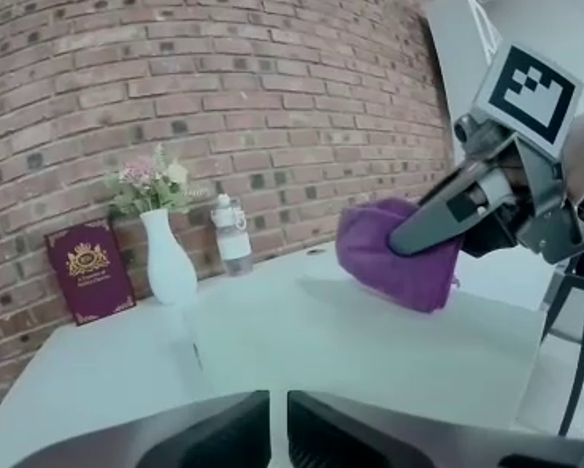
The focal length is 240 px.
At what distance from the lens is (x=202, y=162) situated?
1.986 feet

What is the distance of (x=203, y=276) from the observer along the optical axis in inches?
24.41

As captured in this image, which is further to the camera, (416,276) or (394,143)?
(394,143)

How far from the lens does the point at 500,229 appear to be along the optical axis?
0.622 ft

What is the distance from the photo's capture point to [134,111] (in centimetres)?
50.5

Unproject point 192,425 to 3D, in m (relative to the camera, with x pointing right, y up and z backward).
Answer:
(-0.032, -0.061, -0.058)

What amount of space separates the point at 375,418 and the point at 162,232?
504 millimetres

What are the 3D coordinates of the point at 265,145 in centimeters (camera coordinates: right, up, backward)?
(-7.5, 26.3, -69.4)

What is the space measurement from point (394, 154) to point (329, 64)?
1.482 feet

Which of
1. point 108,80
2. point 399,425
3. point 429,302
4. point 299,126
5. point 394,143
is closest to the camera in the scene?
point 399,425

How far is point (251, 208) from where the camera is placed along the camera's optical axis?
26.98 inches

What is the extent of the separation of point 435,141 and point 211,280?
4.255ft

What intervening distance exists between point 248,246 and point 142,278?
0.943 ft

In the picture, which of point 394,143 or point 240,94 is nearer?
point 240,94

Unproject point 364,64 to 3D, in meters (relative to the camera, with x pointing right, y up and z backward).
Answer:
(0.293, 0.696, -0.880)

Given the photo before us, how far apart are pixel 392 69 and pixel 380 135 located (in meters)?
0.37

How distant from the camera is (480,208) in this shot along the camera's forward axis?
155mm

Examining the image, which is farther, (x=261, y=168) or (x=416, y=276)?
(x=261, y=168)

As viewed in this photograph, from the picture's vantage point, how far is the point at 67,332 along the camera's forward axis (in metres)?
0.38

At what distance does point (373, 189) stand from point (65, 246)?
997 mm

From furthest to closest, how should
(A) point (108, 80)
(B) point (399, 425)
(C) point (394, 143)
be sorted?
(C) point (394, 143) > (A) point (108, 80) > (B) point (399, 425)

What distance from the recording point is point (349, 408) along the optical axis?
7.5cm

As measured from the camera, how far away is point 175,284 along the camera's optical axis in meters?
0.46
